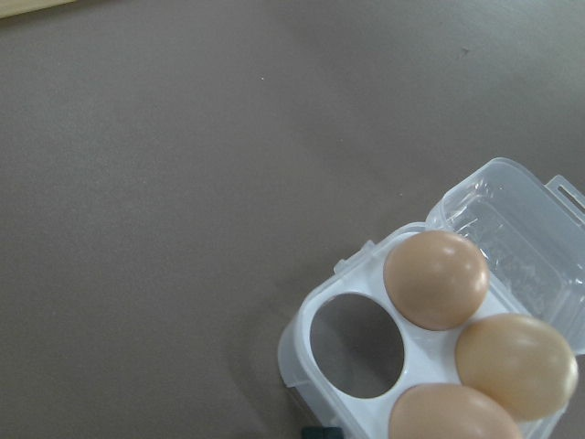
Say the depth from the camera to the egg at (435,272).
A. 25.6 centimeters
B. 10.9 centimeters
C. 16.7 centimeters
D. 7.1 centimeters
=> C
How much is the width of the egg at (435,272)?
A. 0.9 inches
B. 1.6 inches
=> B
